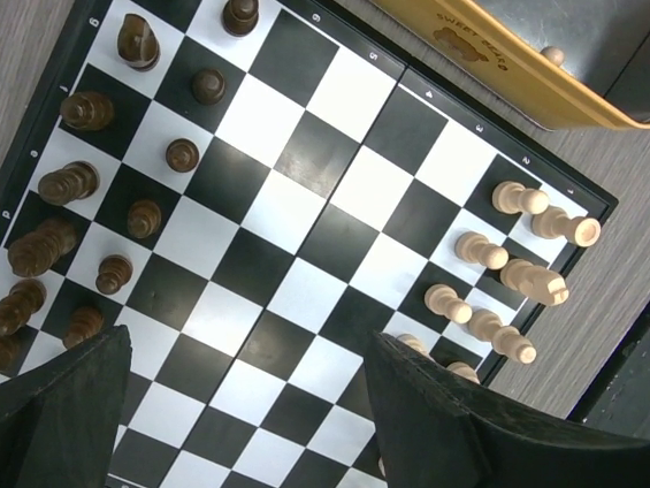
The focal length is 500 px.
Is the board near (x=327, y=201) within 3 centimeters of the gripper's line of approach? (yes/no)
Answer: No
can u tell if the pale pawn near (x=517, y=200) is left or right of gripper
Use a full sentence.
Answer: The pale pawn near (x=517, y=200) is positioned to the gripper's right.
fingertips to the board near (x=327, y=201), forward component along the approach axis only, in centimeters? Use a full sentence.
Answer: The approach depth from the fingertips to the board near (x=327, y=201) is about 11 centimeters.
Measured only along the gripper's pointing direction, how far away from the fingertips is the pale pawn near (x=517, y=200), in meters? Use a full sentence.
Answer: In the gripper's forward direction, the gap from the tips to the pale pawn near (x=517, y=200) measures 0.10 meters.
